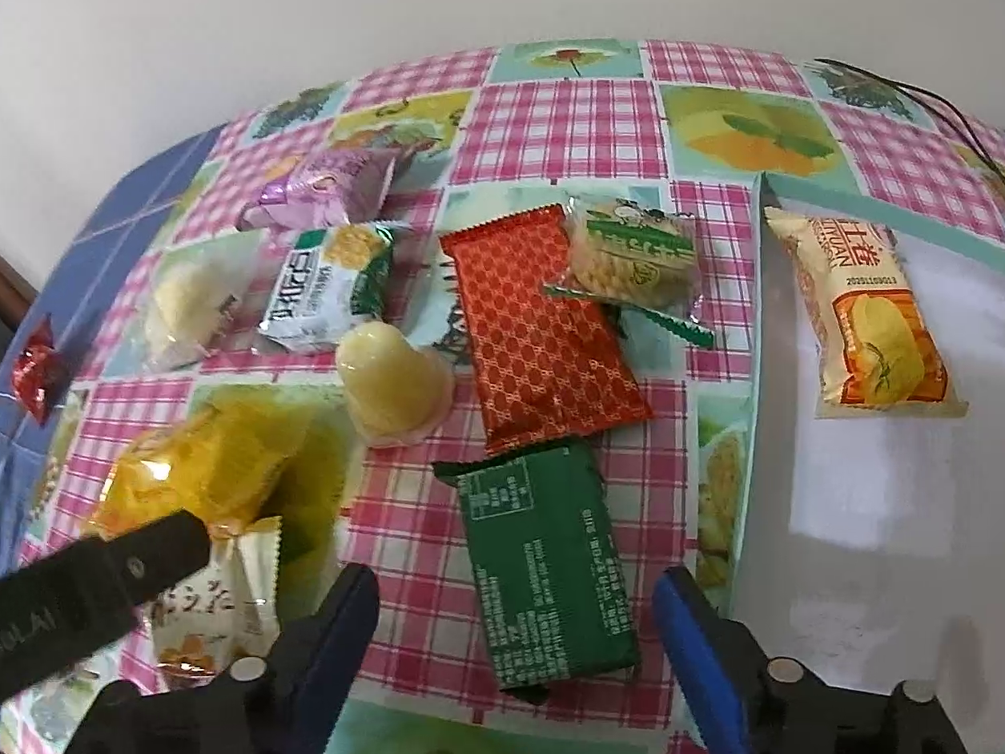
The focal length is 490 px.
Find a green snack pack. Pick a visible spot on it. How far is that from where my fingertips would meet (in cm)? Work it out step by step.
Where the fingertips would meet: pixel (514, 575), depth ≈ 12.9 cm
Green snack pack: pixel (540, 542), depth ≈ 13.8 cm
Ahead = object depth − fingertip depth = 13.8 − 12.9 = 0.9 cm
Right of the fingertips ≈ 0.7 cm
Down from the fingertips ≈ -0.7 cm
Straight-line distance = √(ahead² + right² + down²) = √(0.9² + 0.7² + (-0.7)²) = 1.3 cm
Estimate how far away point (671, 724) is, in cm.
13.0
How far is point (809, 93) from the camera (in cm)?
24.3
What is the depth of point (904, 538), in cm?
13.3
